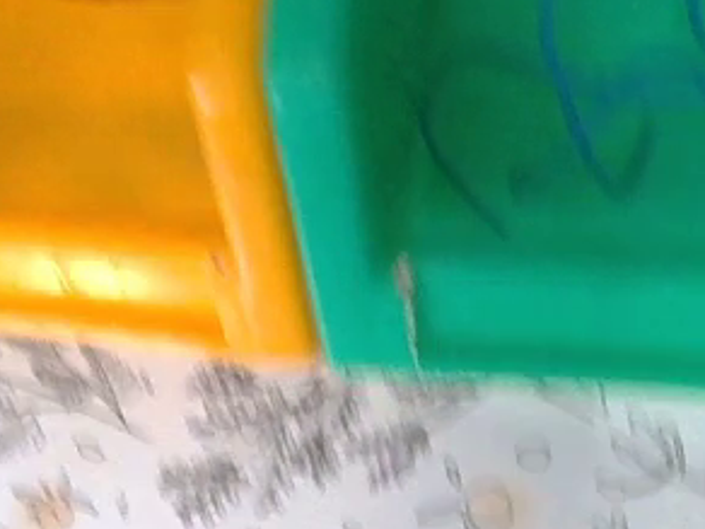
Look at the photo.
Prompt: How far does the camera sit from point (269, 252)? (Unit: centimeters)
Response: 14.0 centimeters

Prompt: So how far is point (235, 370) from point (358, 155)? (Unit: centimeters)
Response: 8.8 centimeters

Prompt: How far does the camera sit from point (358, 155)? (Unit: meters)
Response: 0.123 meters

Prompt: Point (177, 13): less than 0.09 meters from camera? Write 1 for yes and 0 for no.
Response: 0

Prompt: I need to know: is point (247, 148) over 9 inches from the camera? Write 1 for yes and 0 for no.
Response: 0

